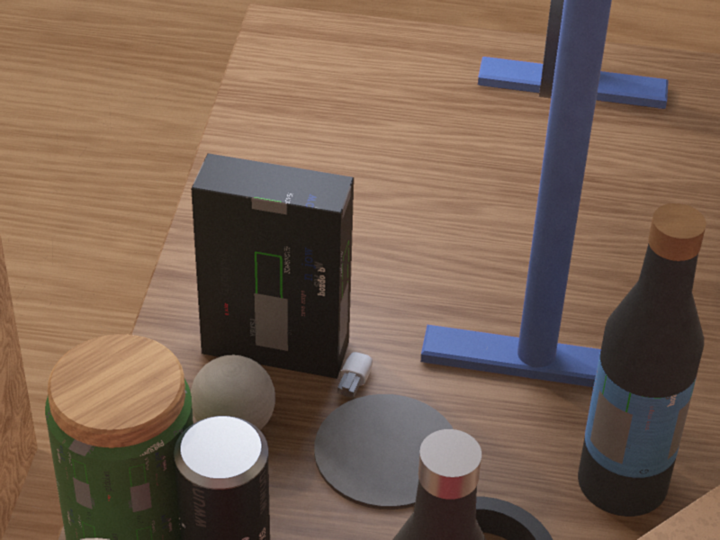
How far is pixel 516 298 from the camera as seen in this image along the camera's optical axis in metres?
1.187

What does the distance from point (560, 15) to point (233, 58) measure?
40.9 centimetres

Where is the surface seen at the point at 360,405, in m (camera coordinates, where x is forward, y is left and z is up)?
(1.101, 0.000, -0.093)

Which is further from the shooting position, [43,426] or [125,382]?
[43,426]

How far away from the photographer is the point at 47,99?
8.117ft

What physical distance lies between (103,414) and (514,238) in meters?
0.439

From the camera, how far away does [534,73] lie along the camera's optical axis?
1.370 metres

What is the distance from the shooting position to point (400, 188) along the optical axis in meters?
1.274

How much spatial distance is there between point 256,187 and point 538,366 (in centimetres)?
24.2

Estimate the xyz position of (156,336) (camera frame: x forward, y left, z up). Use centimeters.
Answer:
(115.0, 14.6, -4.7)

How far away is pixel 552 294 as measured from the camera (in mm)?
1072

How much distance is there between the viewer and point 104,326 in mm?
2124

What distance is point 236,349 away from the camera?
1.126 m

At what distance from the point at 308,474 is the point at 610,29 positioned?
1732 millimetres

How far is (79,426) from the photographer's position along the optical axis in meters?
0.894

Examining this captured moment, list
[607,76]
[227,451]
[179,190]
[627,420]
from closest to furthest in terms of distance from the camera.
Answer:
[227,451]
[627,420]
[607,76]
[179,190]

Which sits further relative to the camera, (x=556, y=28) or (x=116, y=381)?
(x=556, y=28)

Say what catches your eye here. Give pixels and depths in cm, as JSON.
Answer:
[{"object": "coaster", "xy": [375, 449], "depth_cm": 107.3}, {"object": "ball", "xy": [233, 391], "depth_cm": 104.3}]
